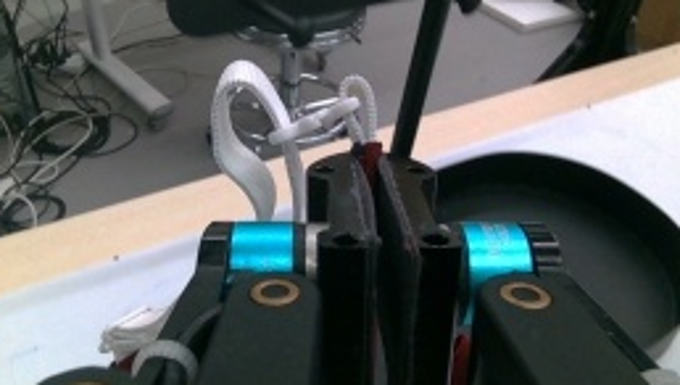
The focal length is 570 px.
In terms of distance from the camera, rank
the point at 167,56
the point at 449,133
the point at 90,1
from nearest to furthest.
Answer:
the point at 449,133 → the point at 90,1 → the point at 167,56

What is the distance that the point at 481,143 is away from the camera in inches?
19.25

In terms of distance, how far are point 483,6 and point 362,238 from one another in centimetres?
247.3

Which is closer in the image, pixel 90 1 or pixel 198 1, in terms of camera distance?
pixel 198 1

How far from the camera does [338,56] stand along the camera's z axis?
6.688 ft

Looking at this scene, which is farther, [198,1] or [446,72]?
[446,72]

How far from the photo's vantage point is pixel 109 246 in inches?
14.59

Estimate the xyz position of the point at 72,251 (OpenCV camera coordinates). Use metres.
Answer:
(-0.175, 0.039, 0.367)

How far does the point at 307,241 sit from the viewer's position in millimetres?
84

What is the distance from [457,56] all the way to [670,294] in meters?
1.847

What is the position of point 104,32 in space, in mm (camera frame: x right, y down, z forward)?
(-716, -484, 1685)

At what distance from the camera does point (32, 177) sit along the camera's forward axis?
1382mm

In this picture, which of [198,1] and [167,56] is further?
[167,56]

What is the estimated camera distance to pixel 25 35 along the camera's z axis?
6.529 ft

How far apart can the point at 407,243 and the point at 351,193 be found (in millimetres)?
16

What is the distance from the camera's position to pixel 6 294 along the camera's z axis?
1.039 ft

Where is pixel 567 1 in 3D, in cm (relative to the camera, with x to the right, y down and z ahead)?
(94.8, -79.8, 240.5)

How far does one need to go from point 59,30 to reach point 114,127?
0.664m

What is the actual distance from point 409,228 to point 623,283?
31.1cm

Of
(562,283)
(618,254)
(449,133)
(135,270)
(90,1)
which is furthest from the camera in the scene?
(90,1)

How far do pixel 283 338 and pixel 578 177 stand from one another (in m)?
0.369

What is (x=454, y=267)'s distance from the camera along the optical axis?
8.0cm

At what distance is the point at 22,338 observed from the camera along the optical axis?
29.5cm
